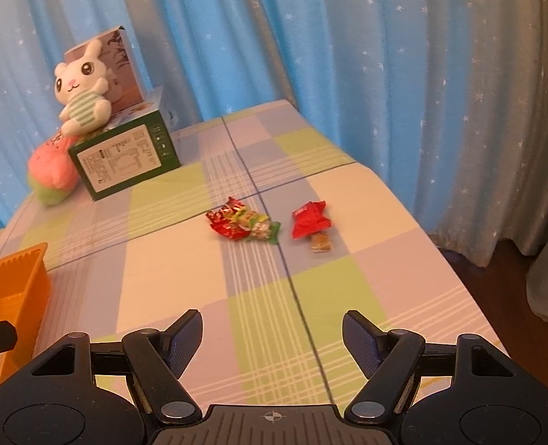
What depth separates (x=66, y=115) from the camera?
52.9cm

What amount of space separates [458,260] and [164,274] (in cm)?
123.1

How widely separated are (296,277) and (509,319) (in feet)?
3.609

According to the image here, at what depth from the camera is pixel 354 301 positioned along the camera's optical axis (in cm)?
31.9

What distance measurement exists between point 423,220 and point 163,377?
50.49 inches

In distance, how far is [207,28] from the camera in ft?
2.500

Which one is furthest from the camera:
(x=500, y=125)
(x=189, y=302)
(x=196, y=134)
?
(x=500, y=125)

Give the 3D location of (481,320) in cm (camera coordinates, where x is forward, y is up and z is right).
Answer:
(26.1, -9.4, 20.4)

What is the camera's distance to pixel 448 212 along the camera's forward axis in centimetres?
114.4

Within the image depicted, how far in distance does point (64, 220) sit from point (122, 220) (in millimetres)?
182

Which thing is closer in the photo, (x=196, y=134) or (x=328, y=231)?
(x=328, y=231)

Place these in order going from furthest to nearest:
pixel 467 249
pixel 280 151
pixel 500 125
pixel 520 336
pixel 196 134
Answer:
pixel 467 249, pixel 520 336, pixel 500 125, pixel 196 134, pixel 280 151

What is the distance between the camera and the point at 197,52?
2.565ft

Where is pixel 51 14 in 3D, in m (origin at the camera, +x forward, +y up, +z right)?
(0.655, 0.640, -0.667)

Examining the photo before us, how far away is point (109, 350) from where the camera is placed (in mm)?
80

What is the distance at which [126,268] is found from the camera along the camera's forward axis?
42.8 cm

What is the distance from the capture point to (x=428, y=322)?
0.911ft

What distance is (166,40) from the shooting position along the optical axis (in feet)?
2.256

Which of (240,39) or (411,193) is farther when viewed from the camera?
(411,193)

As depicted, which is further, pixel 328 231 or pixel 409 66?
pixel 409 66

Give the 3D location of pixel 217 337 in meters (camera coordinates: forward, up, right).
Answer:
(0.318, -0.119, -0.058)

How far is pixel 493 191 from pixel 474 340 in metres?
1.137

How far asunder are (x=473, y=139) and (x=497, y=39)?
35.7 cm
